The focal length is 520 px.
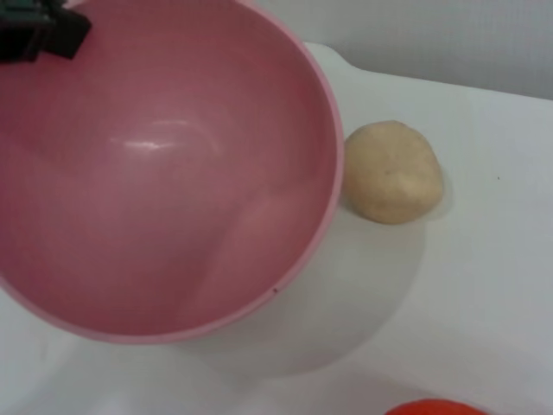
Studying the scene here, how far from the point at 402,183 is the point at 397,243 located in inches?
1.64

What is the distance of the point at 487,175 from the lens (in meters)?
0.312

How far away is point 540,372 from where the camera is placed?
0.243 metres

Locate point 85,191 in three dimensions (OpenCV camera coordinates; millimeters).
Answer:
(-101, -9, 271)

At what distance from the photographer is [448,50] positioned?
37.2 cm

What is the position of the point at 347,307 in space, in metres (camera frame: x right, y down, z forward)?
(0.035, 0.053, 0.280)

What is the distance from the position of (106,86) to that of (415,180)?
163mm

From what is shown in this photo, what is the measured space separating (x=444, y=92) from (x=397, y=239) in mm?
121

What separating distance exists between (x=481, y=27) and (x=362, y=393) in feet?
0.805

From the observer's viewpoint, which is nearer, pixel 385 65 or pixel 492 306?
pixel 492 306

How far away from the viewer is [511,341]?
10.00 inches

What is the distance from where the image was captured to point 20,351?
0.297m

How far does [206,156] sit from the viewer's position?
28.9 cm

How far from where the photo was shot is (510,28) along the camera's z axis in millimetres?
337

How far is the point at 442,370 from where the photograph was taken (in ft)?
0.829

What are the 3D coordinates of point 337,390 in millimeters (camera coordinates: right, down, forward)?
(27, 88, 256)

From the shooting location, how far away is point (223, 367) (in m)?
0.273

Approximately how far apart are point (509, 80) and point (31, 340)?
34.9 centimetres

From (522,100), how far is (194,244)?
0.756 feet

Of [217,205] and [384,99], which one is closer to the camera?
[217,205]

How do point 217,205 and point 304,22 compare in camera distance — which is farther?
point 304,22
